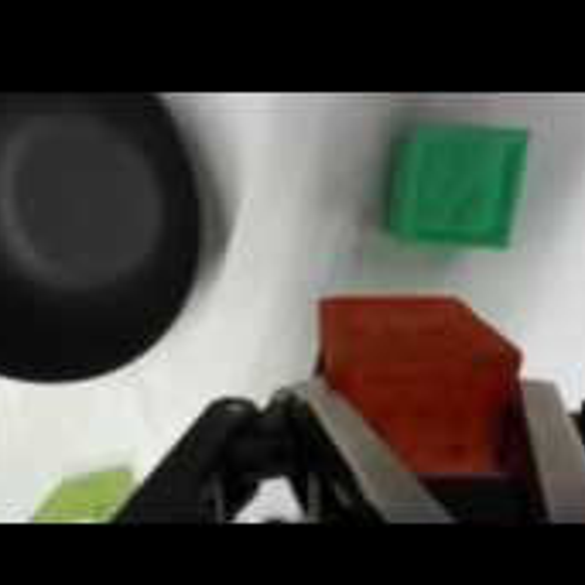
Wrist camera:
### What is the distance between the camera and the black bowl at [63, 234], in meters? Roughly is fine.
Roughly 0.27 meters from the viewpoint.

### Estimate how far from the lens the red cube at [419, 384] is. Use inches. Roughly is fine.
Around 4 inches.

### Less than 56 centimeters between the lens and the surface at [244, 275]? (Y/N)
Y

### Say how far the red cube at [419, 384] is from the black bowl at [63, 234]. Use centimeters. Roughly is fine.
Roughly 25 centimeters.

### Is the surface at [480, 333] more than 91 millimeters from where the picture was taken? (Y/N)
Y

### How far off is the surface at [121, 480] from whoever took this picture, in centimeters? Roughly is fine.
30 centimeters from the camera.

